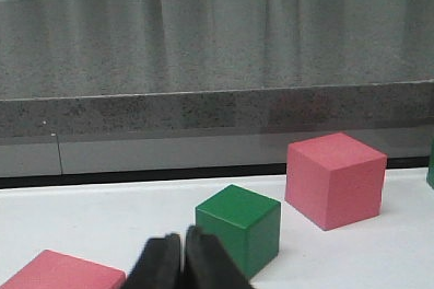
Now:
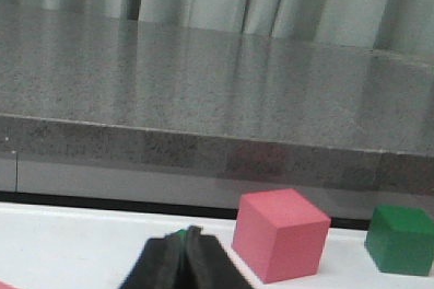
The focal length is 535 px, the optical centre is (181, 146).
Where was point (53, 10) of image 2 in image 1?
[74, 0]
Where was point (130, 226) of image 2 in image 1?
[179, 192]
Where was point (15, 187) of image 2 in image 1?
[60, 170]
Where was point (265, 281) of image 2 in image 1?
[324, 229]
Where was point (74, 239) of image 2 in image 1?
[124, 211]
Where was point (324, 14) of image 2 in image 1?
out of view
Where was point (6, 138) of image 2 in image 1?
[43, 122]
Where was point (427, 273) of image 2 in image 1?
out of view
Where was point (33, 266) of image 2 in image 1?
[87, 241]
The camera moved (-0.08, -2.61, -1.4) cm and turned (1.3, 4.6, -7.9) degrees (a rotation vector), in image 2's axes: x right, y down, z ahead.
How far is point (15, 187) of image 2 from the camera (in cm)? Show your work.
Match in image 1: (60, 170)
Lens distortion: small
With the camera's turn undone = (60, 170) rotated by (-1.3, -4.6, 7.9) degrees = (11, 163)
Disparity in y = 163 - 187 = -24 px
Pixels from centre = 163 - 146 = 17 px
Depth = (focal length * move down - pixels from centre * move ahead) / disparity = (535 * (-2.61) - 17 * (-1.4)) / (-24) = (-1396.35 - (-23.8)) / (-24) = -1372.55 / (-24) = 57.2 cm
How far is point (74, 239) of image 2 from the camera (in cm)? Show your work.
Match in image 1: (124, 211)
Lens distortion: small
With the camera's turn undone = (124, 211) rotated by (-1.3, -4.6, 7.9) degrees = (71, 213)
Disparity in y = 213 - 239 = -26 px
Pixels from centre = 213 - 146 = 67 px
Depth = (focal length * move down - pixels from centre * move ahead) / disparity = (535 * (-2.61) - 67 * (-1.4)) / (-26) = (-1396.35 - (-93.8)) / (-26) = -1302.55 / (-26) = 50.1 cm
